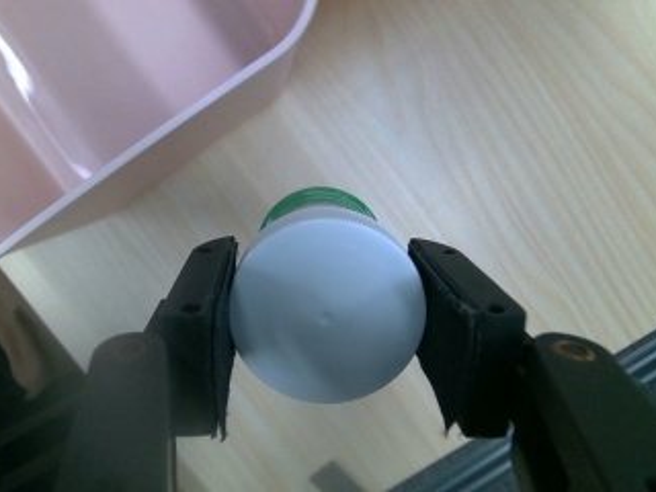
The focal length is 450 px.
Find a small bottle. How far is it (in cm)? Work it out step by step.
Pixel: (326, 302)
Endpoints: (249, 364), (394, 241)
Size in the image = sqrt((394 - 249)^2 + (364 - 241)^2) = 190 px
True size: about 3.8 cm
Distance from the camera = focal length * true size / size in the image = 450 * 3.8 / 190 = 9.0 cm
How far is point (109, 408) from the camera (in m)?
0.057
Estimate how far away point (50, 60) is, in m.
0.243
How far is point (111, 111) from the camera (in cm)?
24.8
